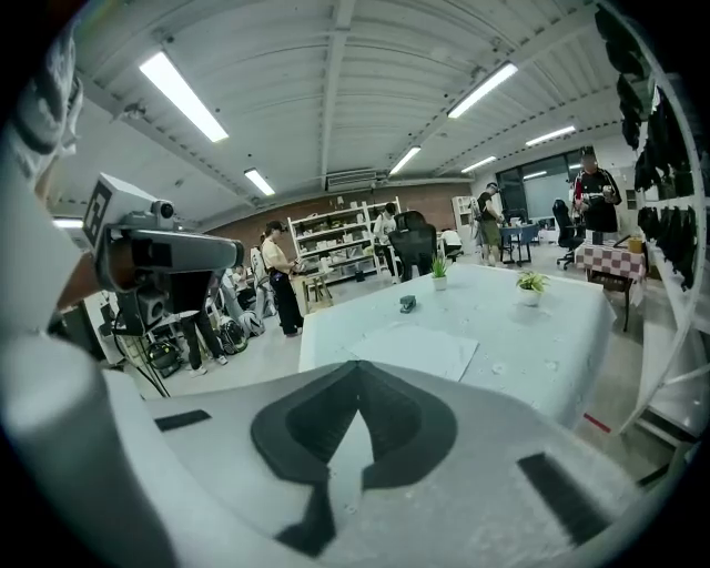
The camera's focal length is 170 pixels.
how far is the point at (425,165) from the point at (373,195) in real life
(in m) Answer: About 2.0 m.
What's the straight distance from the point at (237,244) over to the point at (422,170)? (in m) Answer: About 6.0 m.
what depth is the point at (463,368) at
(in m) Answer: About 0.2 m.
Tell me the distance from the viewpoint to the point at (425,165). (in m) Answer: About 4.3 m.
Work out whether the point at (330,253) or the point at (237,244) is the more distant one. Answer: The point at (330,253).
Is the camera more than 6 m away from the point at (373,195)? Answer: No.
which of the point at (422,170) and the point at (434,313) does the camera see from farther away Answer: The point at (422,170).
